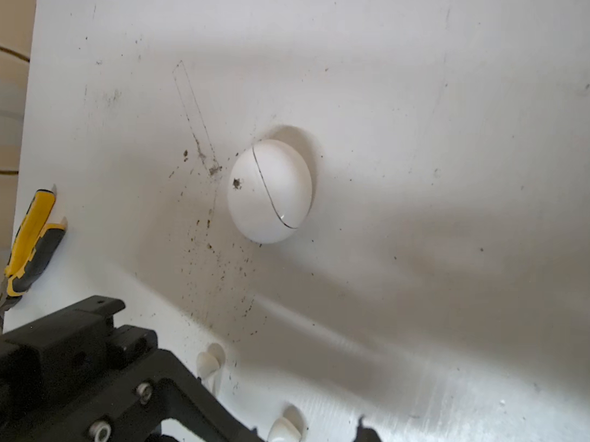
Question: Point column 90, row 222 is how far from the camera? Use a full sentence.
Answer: The range from the camera to point column 90, row 222 is 33.3 cm.

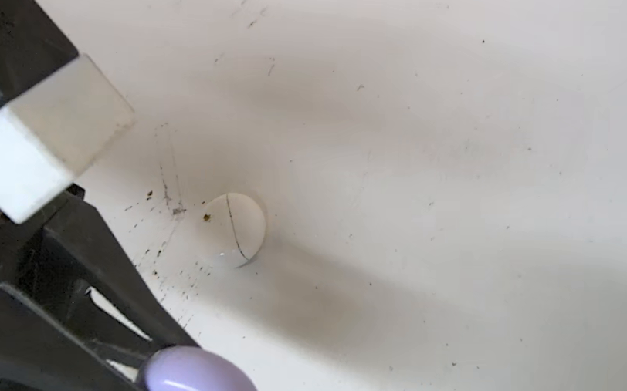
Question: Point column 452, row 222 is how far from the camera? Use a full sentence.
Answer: The range from the camera to point column 452, row 222 is 31.5 cm.

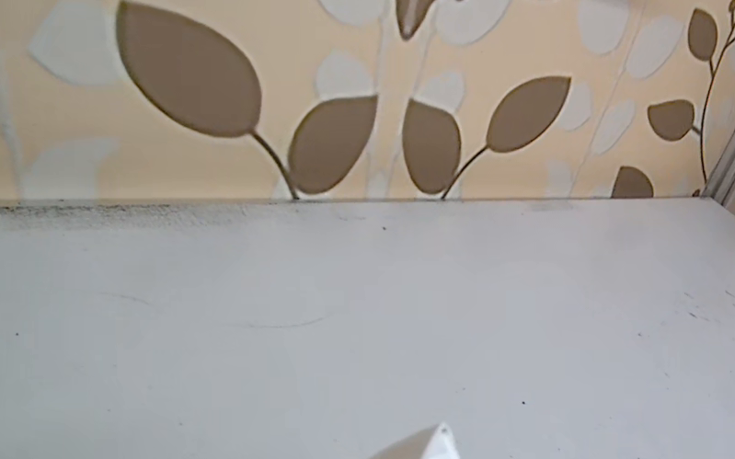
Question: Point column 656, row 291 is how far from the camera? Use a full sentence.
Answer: The range from the camera to point column 656, row 291 is 59.1 cm.

